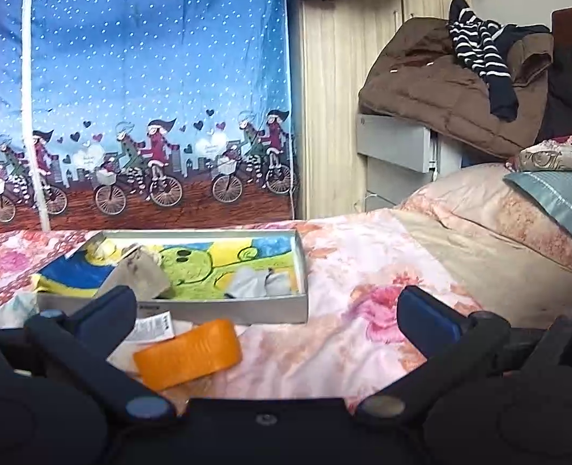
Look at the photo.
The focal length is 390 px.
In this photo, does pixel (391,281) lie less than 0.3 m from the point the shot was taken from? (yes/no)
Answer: No.
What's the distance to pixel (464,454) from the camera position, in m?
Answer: 0.046
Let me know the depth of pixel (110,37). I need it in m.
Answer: 0.982
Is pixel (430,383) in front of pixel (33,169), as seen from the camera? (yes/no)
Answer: Yes.
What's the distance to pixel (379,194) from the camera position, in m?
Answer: 1.233
